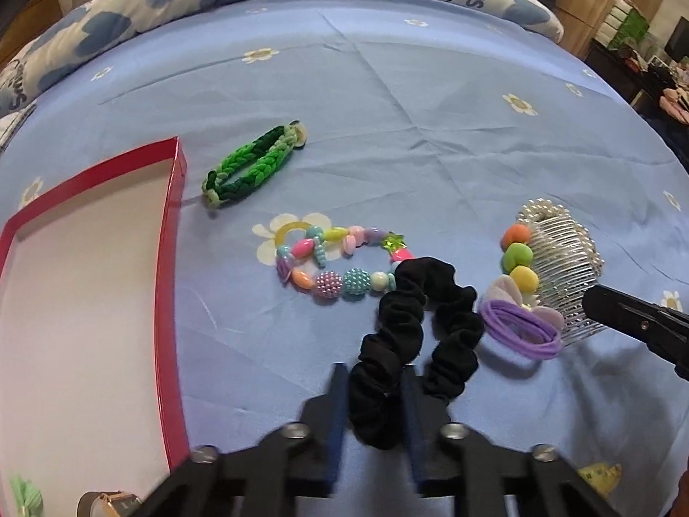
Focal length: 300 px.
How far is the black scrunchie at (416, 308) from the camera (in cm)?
13.1
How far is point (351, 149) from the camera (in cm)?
19.9
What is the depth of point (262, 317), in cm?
13.8
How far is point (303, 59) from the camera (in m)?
0.258
